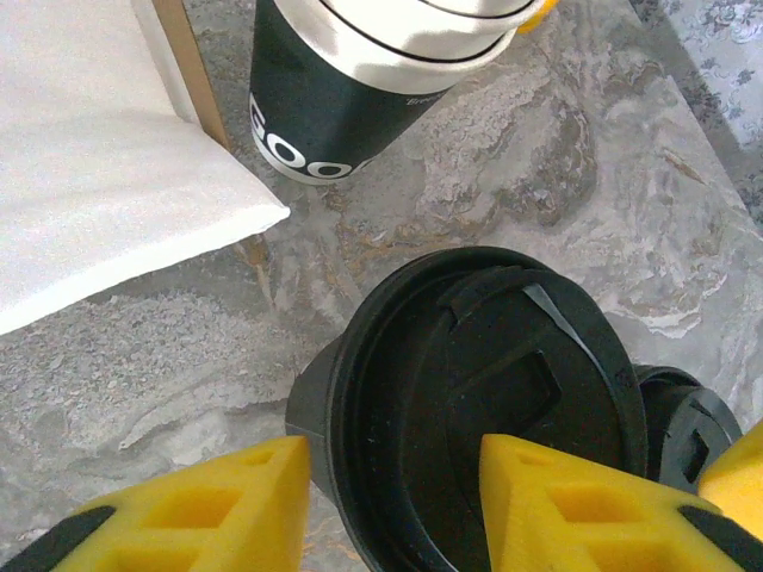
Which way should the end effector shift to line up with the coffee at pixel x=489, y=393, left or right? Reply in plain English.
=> The lateral correction needed for the coffee at pixel x=489, y=393 is to the right.
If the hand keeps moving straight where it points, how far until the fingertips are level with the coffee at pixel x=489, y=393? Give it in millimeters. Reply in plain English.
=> For the fingertips to be even with the coffee at pixel x=489, y=393, the arm must advance 12 millimeters.
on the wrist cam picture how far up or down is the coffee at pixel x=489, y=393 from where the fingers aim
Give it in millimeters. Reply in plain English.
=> In the tool frame, the up-or-down offset from the tool line to the coffee at pixel x=489, y=393 is 7 millimeters up.
